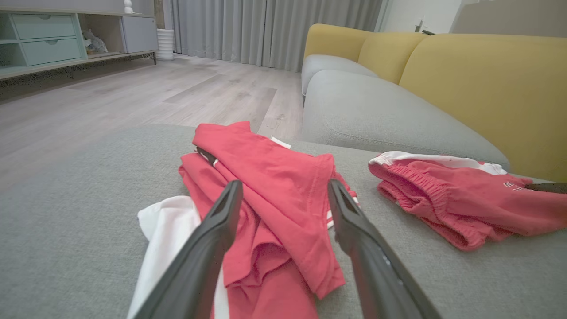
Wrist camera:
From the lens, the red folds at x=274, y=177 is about 21.2 centimeters away.
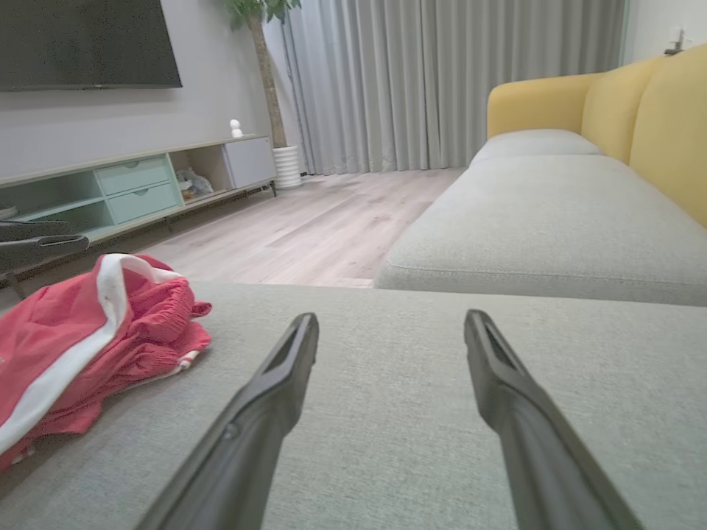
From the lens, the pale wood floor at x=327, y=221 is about 222.0 centimeters away.
